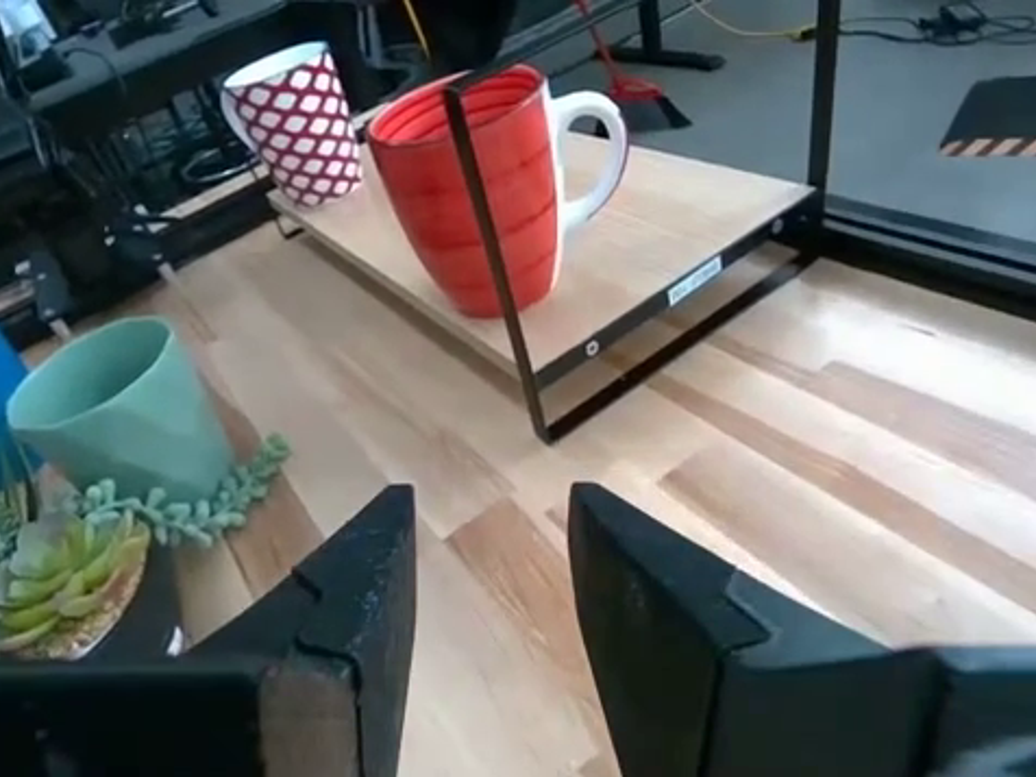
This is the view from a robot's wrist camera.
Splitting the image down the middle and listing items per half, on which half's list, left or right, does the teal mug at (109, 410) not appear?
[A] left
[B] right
[B]
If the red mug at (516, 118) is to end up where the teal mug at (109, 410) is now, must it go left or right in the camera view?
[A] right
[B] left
[B]
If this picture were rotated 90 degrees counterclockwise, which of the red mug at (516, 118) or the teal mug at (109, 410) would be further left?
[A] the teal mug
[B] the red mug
[B]
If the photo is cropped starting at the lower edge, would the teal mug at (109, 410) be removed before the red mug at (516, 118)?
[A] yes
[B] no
[A]
